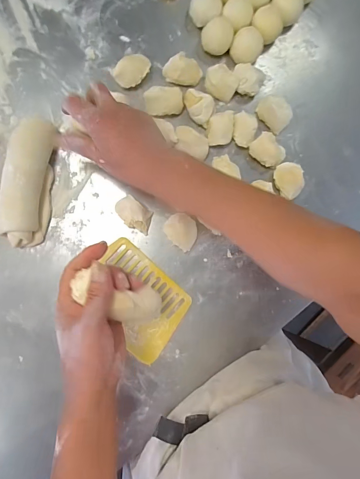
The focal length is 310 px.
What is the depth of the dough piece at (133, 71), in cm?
45.2
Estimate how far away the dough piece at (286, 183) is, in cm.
46.7
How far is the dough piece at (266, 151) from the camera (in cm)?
46.5
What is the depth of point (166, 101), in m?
0.440
